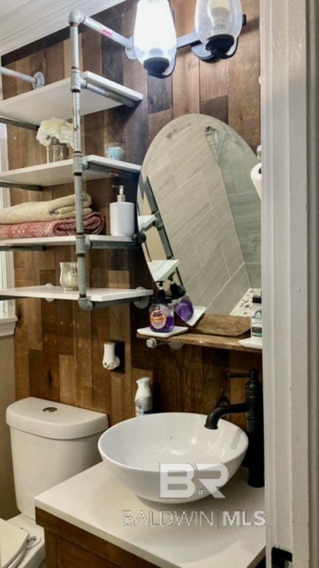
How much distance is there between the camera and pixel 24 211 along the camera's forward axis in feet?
5.27

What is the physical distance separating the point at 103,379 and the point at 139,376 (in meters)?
0.18

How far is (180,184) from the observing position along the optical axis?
1.48 meters

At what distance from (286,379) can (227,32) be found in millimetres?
1014

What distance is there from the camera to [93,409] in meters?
1.75

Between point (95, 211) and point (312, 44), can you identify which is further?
point (95, 211)

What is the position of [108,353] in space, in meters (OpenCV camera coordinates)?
(-0.18, 0.25, 1.64)

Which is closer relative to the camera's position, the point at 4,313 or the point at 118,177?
the point at 118,177

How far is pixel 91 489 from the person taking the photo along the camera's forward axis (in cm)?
126

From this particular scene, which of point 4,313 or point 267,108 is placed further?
point 4,313

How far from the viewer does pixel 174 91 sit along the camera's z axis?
1.46 metres

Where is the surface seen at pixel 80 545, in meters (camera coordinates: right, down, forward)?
(-0.20, 0.67, 1.14)

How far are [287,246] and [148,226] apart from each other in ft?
3.17

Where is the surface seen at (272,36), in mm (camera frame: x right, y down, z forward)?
(156, -341, 618)

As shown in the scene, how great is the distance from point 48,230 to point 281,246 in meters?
1.06

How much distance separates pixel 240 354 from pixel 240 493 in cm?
39

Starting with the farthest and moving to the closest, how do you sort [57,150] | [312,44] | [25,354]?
1. [25,354]
2. [57,150]
3. [312,44]

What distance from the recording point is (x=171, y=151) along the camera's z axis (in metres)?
1.48

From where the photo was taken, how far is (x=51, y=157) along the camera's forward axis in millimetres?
1666

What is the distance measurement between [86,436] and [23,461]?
0.94ft

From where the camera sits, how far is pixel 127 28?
1.56m

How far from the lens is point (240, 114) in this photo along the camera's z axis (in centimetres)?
132

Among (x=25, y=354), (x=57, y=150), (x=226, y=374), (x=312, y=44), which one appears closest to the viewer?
(x=312, y=44)
